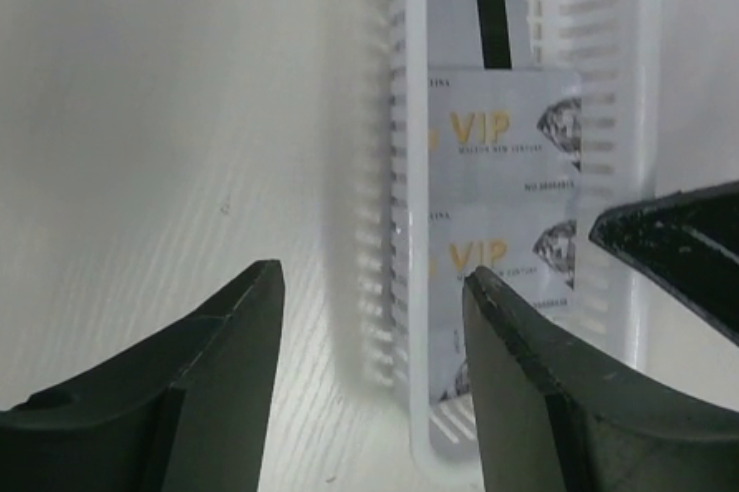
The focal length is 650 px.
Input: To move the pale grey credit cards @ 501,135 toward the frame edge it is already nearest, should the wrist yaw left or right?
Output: left
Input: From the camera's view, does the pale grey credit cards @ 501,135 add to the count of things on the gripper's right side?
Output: yes
